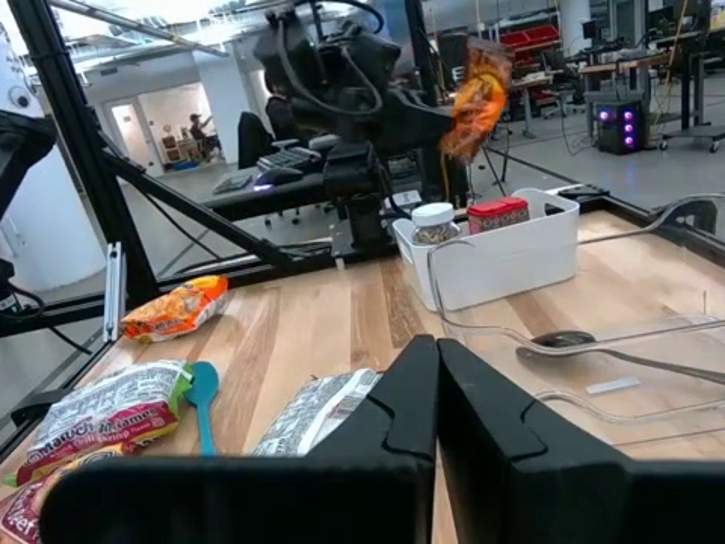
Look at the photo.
From this vantage point, how far off is point (95, 336)?
[a] 361 mm [b] 750 mm
-> [b]
From this vantage point, how far off is point (641, 49)?
[a] 1964 mm [b] 3971 mm
-> [b]
From this vantage point, how far off is point (15, 457)?
[a] 764 mm [b] 276 mm [c] 460 mm
-> [c]
